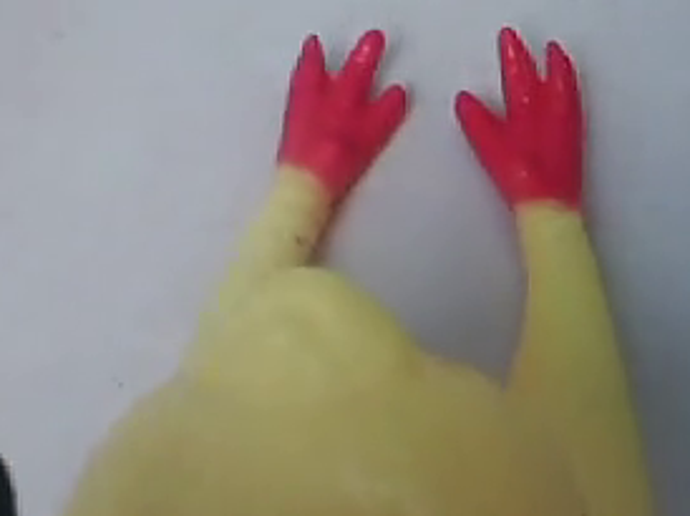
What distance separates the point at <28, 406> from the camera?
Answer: 245 mm, roughly.
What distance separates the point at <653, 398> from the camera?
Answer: 229 mm, roughly.
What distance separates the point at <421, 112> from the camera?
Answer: 277 mm, roughly.
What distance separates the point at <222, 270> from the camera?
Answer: 258 mm, roughly.
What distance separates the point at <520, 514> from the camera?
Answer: 153 mm, roughly.
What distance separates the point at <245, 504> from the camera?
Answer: 146 mm, roughly.
